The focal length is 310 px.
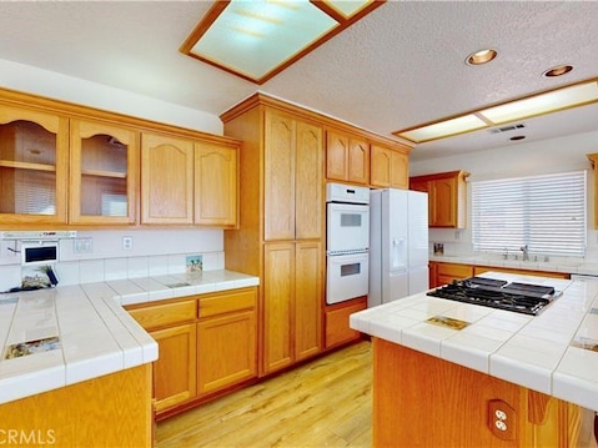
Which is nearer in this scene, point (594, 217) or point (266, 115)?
point (266, 115)

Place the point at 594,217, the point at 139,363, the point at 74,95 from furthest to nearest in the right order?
the point at 594,217 > the point at 74,95 > the point at 139,363

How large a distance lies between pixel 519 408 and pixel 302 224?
78.3 inches

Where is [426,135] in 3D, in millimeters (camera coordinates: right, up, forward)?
(1469, 1026, 3642)

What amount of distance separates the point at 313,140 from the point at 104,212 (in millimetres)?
1793

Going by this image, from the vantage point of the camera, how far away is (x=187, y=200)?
2.37 meters

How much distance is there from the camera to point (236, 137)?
9.11 ft

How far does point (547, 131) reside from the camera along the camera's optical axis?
11.3 feet

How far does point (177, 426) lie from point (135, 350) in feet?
4.20

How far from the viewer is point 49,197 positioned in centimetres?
187

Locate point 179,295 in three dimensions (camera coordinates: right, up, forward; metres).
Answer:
(-0.79, -0.47, 2.05)

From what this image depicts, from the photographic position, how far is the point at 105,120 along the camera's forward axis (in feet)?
6.65

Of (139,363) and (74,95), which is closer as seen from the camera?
(139,363)

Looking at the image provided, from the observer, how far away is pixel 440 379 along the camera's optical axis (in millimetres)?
1209

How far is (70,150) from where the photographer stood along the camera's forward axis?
1905 millimetres

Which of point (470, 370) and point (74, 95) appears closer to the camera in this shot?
point (470, 370)

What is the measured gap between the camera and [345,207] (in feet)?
10.1

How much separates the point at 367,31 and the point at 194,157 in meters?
1.47

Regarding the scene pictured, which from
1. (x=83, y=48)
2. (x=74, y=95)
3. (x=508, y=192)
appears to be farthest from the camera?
(x=508, y=192)

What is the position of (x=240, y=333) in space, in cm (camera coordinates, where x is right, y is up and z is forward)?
(-45, -84, 237)

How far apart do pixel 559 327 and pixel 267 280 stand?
1826 mm

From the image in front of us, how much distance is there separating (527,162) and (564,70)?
212 centimetres

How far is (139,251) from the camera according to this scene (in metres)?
2.46
